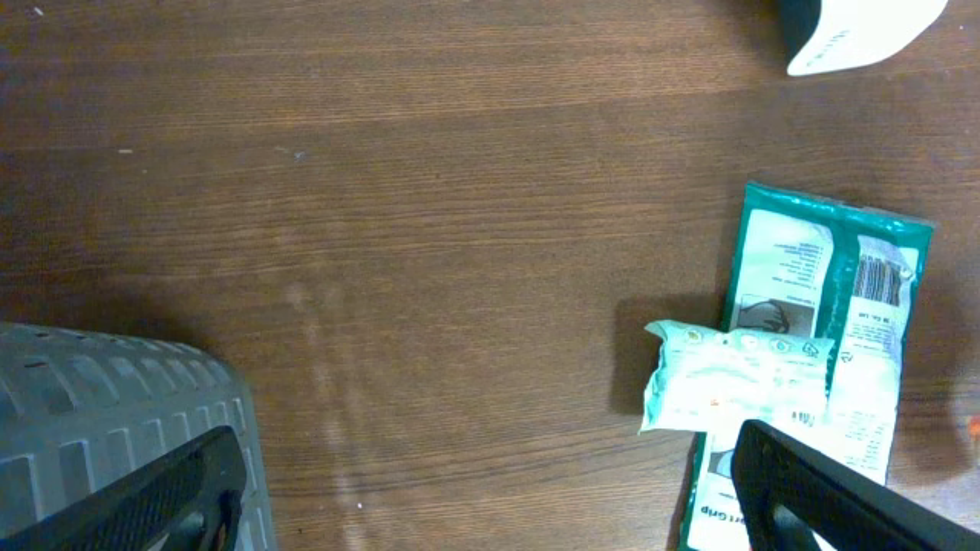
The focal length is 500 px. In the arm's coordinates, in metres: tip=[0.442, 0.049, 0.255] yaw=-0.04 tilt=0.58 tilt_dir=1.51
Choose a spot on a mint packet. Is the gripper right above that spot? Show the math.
Mint packet: pixel (829, 265)
Going straight down, the gripper lands at: (484, 369)
Gap right in the image ≈ 0.248 m
Gap up in the image ≈ 0.077 m
Image right, in the arm's axes = (cos(yaw), sin(yaw)) = (cos(-0.04), sin(-0.04)) = (0.999, -0.040)
Image up, in the arm's axes = (-sin(yaw), cos(yaw)) = (0.040, 0.999)
Move = gap right × image right + gap up × image up = 0.248 × (0.999, -0.040) + 0.077 × (0.040, 0.999) = (0.251, 0.067) m
New position = tip + move = (0.442, 0.049) + (0.251, 0.067) = (0.693, 0.116) m
Distance to move = √(0.251² + 0.067²) = 0.260 m
Lined up (within 0.02 m)? 0.260 ≥ 0.02, so no
